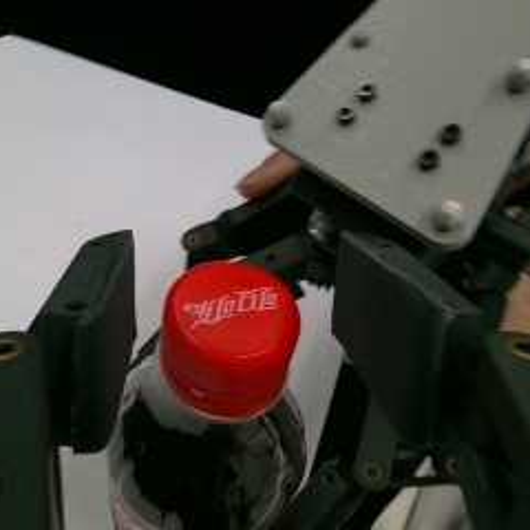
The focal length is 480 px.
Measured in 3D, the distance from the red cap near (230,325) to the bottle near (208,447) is 38 mm.
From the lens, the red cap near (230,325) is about 102 mm away.
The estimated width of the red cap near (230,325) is 29 mm.
